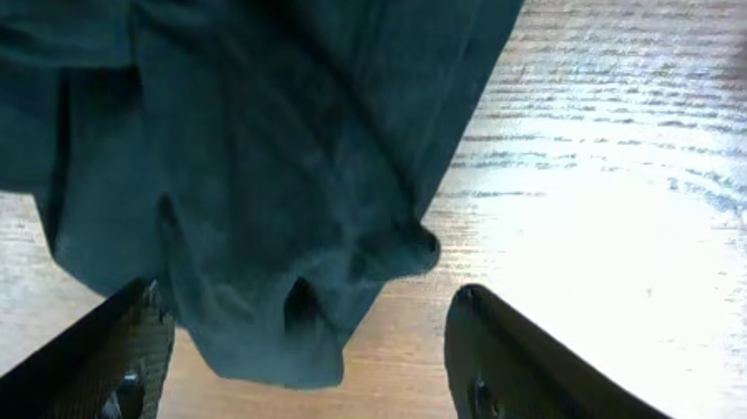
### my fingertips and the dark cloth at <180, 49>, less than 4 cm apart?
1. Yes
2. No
2.

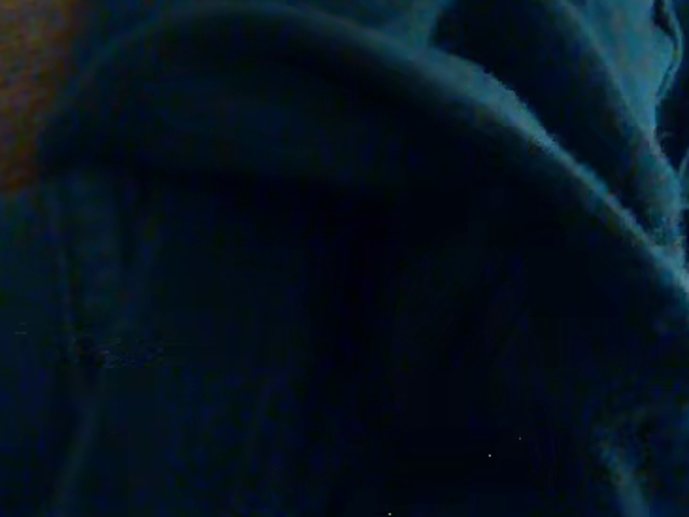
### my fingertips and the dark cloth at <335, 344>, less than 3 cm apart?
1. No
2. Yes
2.

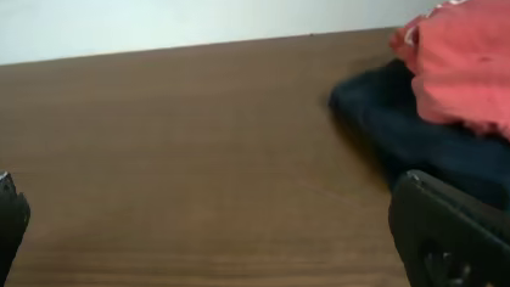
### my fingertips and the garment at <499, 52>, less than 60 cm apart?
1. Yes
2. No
1.

